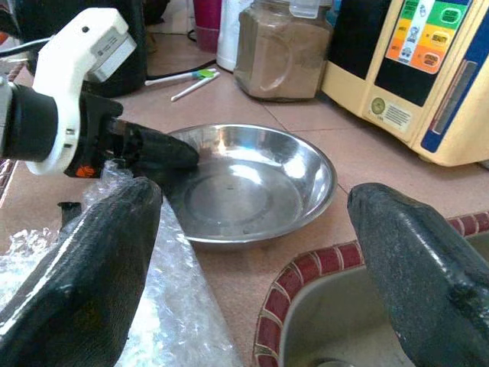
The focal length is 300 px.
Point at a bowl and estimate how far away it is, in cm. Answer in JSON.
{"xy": [262, 183], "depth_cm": 28.4}
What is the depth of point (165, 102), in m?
0.41
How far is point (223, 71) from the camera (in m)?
0.56
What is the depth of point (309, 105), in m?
0.46
